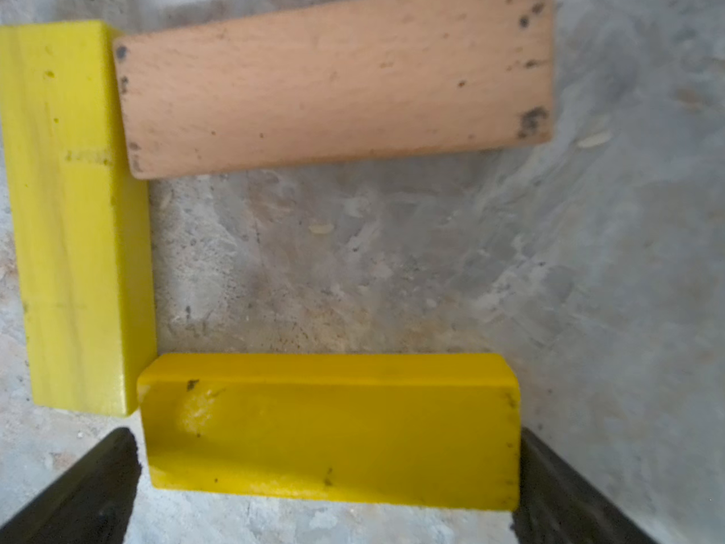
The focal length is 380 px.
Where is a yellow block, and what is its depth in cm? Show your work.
Pixel: (394, 429)
Endpoints: (145, 431), (519, 432)
Size in the image = sqrt((519 - 145)^2 + (432 - 431)^2) = 374 px
Real size: about 8.7 cm
Depth = focal length * real size / size in the image = 380 * 8.7 / 374 = 8.8 cm
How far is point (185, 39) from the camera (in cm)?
8.3
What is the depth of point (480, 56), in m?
0.074
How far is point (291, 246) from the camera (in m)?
0.101
